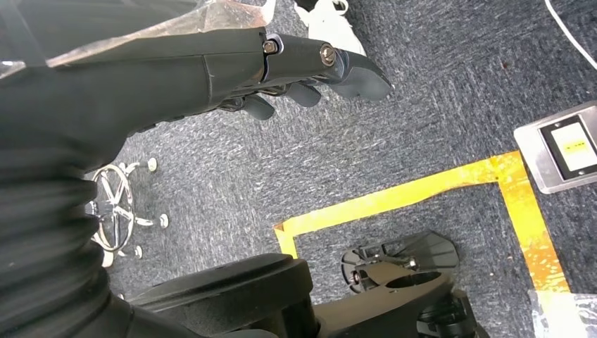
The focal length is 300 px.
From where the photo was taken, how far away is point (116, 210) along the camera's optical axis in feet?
3.39

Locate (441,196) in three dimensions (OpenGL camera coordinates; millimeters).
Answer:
(254, -52, -539)

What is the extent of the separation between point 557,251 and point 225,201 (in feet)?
2.19

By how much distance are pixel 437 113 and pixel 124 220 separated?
0.99 meters

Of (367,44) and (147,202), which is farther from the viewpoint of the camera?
(147,202)

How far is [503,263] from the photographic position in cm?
49.5

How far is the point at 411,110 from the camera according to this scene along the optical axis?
56.6cm

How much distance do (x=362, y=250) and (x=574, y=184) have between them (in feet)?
1.15

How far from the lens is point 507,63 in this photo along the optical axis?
49.6 centimetres

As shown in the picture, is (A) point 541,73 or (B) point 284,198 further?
(B) point 284,198

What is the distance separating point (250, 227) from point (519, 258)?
53.9cm

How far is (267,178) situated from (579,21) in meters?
0.62

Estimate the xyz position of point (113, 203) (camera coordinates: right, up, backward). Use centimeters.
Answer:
(-64.0, -12.8, -104.1)

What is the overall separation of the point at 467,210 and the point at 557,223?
124mm

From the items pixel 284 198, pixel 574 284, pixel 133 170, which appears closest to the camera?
pixel 574 284

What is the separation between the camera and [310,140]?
0.66m

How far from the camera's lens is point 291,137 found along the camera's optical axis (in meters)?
0.69

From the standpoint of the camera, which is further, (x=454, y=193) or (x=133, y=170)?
(x=133, y=170)

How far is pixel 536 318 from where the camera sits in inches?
18.63

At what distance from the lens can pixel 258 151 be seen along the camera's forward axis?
0.73 m

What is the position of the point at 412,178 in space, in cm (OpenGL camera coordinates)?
(21.0, -2.2, -56.3)

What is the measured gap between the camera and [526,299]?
18.87 inches

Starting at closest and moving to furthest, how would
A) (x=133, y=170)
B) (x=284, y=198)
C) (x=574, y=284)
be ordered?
1. (x=574, y=284)
2. (x=284, y=198)
3. (x=133, y=170)
